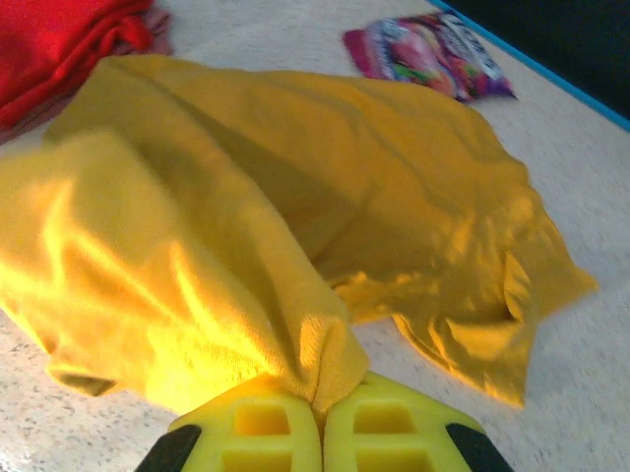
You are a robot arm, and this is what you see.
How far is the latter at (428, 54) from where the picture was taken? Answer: It's about 0.389 m away.
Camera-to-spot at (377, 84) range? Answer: It's about 0.367 m away.
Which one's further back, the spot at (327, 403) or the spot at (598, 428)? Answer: The spot at (598, 428), it's more distant.
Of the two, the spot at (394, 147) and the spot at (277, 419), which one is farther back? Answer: Farther: the spot at (394, 147)
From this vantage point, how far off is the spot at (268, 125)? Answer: I'd estimate 0.315 m.
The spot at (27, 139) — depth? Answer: Depth: 0.314 m.
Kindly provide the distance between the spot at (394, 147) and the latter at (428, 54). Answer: I get 0.119 m.
